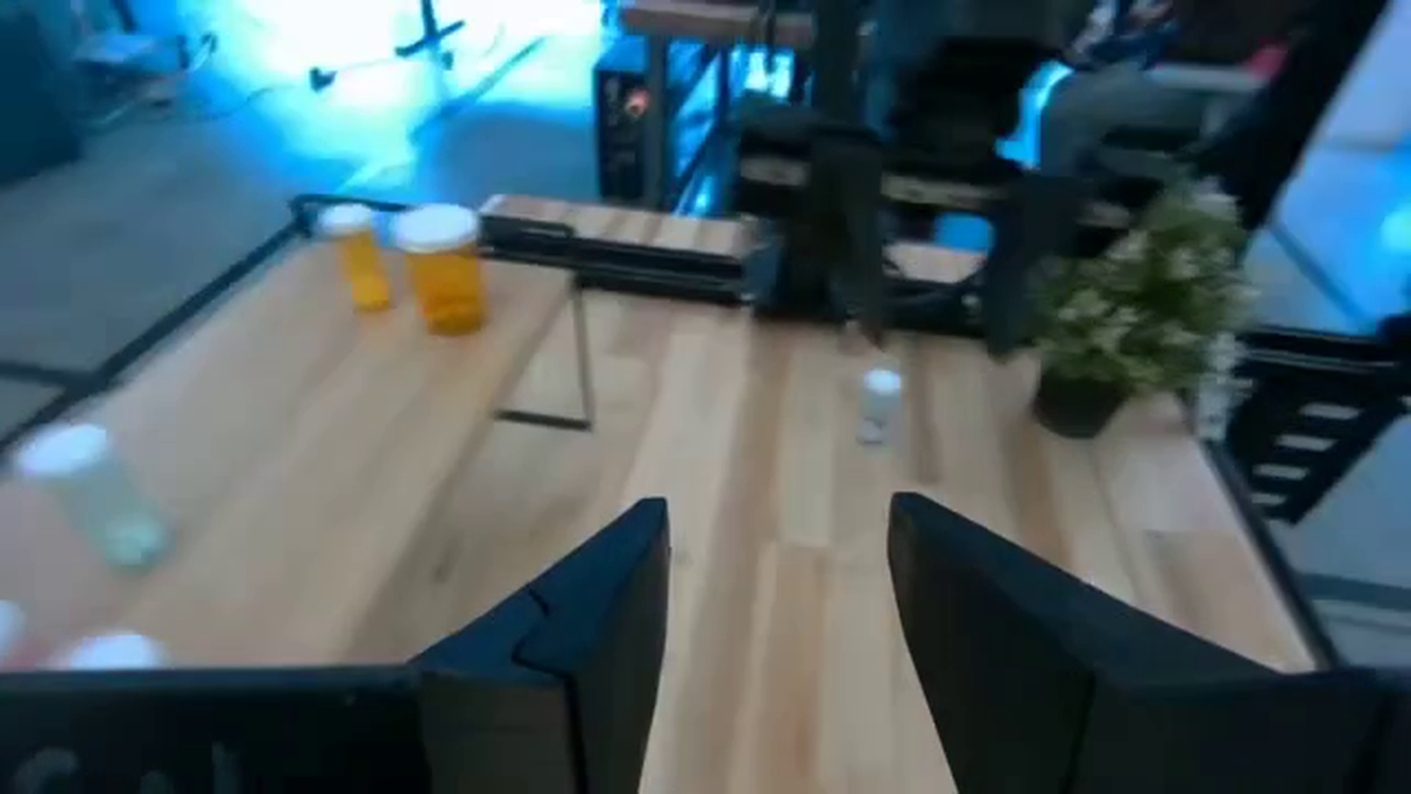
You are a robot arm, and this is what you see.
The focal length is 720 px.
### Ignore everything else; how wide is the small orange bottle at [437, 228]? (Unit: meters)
Looks like 0.039 meters.

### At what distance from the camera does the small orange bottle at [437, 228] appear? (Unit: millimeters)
Close to 401 millimeters.

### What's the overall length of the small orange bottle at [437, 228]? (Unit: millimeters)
Somewhere around 76 millimeters.

